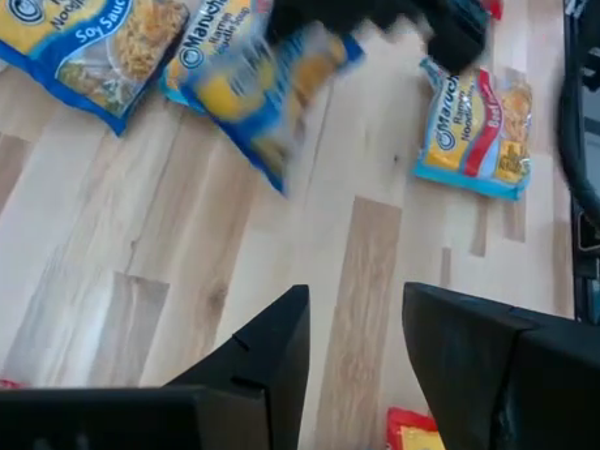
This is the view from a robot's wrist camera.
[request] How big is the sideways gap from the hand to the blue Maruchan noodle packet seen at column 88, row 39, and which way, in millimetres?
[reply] I'd say 186 millimetres to the left.
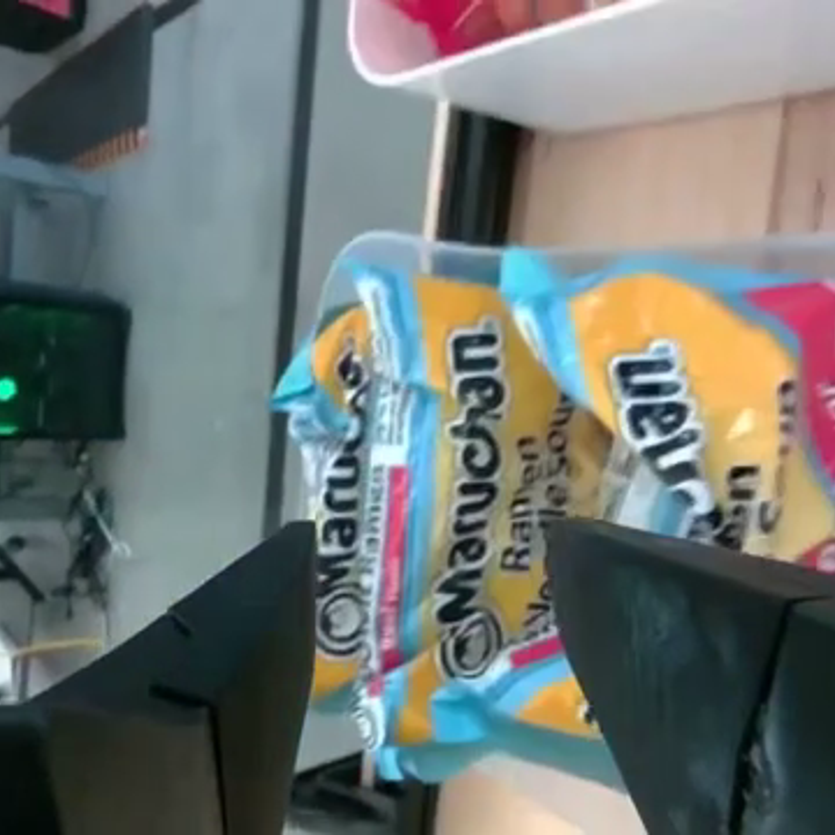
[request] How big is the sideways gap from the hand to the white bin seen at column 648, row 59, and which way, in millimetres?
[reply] I'd say 66 millimetres to the right.
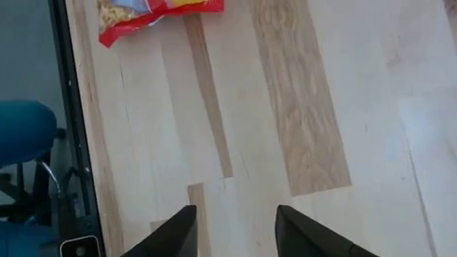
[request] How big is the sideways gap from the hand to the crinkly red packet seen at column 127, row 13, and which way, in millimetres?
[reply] I'd say 81 millimetres to the left.
